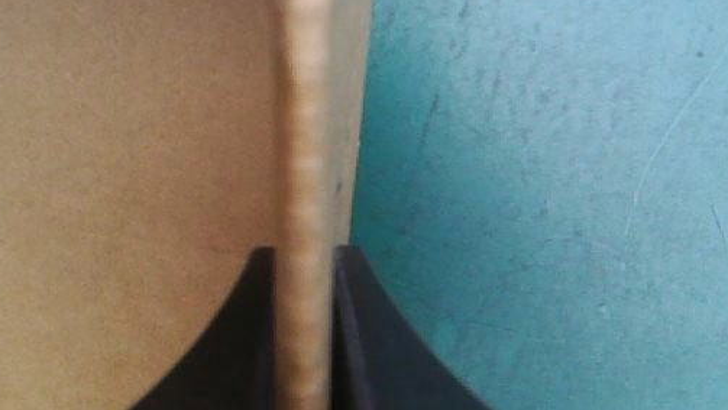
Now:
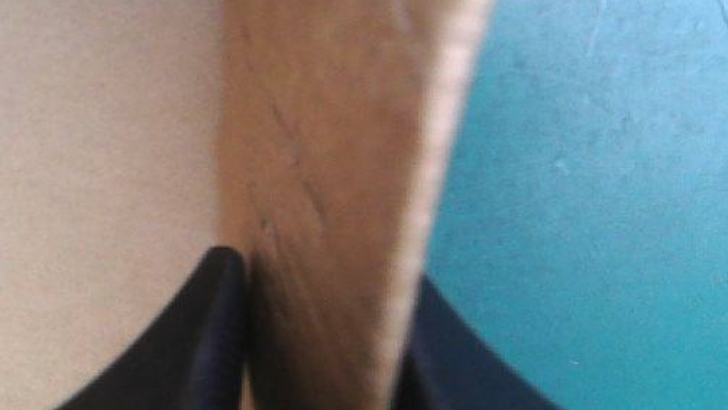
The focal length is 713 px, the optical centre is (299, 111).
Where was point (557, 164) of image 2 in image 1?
[601, 309]
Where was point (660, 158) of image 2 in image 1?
[675, 316]
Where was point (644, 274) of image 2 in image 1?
[664, 407]
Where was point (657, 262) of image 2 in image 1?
[673, 399]
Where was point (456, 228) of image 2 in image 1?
[525, 348]
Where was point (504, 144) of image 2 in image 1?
[564, 289]
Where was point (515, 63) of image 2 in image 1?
[575, 232]
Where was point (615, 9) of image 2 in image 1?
[643, 206]
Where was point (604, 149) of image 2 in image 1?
[635, 304]
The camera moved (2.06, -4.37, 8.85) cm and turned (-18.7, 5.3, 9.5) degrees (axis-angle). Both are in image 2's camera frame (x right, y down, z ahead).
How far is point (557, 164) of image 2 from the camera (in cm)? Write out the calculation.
Same point in image 1: (601, 309)
Lens distortion: small
With the camera's turn undone = (601, 309) rotated by (18.7, -5.3, -9.5) degrees = (527, 26)
Disparity in y = 26 - 164 = -138 px
Pixels from centre = 26 - 111 = -85 px
Depth = (focal length * move down - pixels from centre * move ahead) / disparity = (713 * (-4.37) - (-85) * 8.85) / (-138) = (-3115.81 - (-752.25)) / (-138) = -2363.56 / (-138) = 17.1 cm
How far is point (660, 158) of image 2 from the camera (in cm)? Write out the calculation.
Same point in image 1: (675, 316)
Lens distortion: small
With the camera's turn undone = (675, 316) rotated by (18.7, -5.3, -9.5) degrees = (594, 21)
Disparity in y = 21 - 158 = -137 px
Pixels from centre = 21 - 111 = -90 px
Depth = (focal length * move down - pixels from centre * move ahead) / disparity = (713 * (-4.37) - (-90) * 8.85) / (-137) = (-3115.81 - (-796.5)) / (-137) = -2319.31 / (-137) = 16.9 cm
